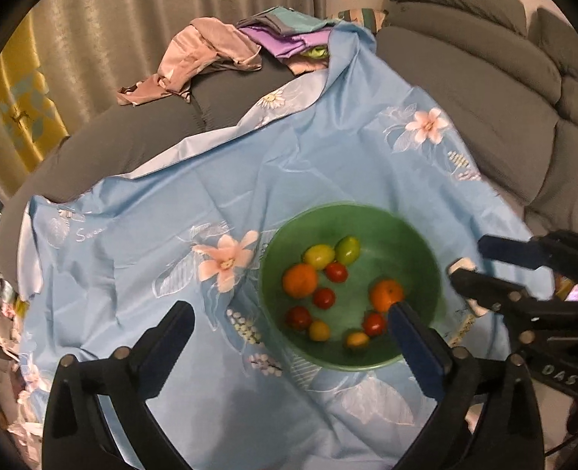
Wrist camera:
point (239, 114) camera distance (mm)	505
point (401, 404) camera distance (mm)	198
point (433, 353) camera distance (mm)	64
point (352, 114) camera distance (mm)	546
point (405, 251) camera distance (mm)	281
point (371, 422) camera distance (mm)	191
